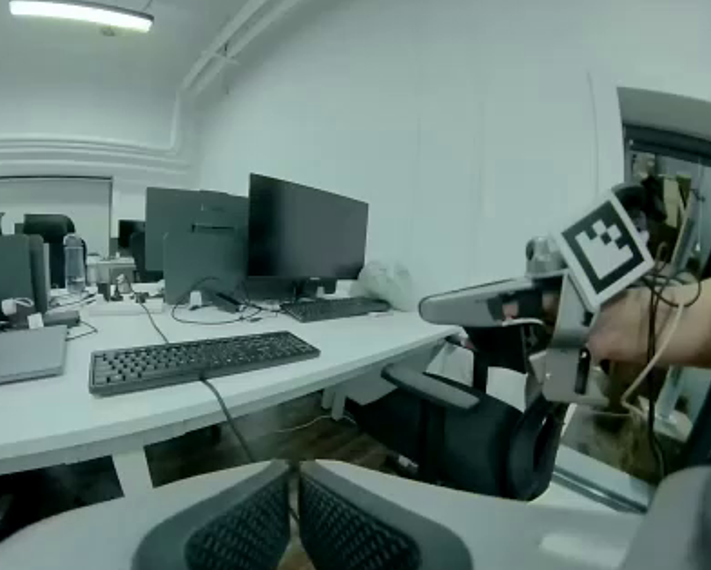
Looking through the camera, the keyboard at x=200, y=358 is about forty-two centimetres away.
Ranking the surface at x=401, y=135 and the surface at x=89, y=449 by depth, the farther comes out as the surface at x=401, y=135.
Of the surface at x=229, y=93 and the surface at x=428, y=472, the one farther from the camera is the surface at x=229, y=93.
The distance between the camera and the surface at x=46, y=316 comes out to forty-four centimetres.
